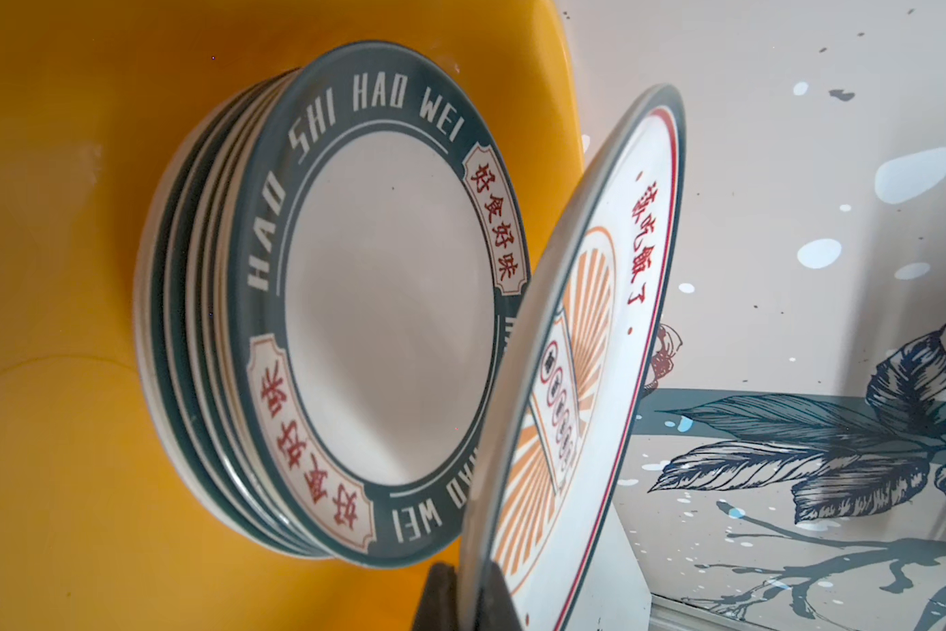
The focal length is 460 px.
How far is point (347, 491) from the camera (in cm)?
14.3
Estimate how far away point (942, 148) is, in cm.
23.4
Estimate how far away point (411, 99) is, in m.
0.168
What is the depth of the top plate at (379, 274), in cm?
14.8
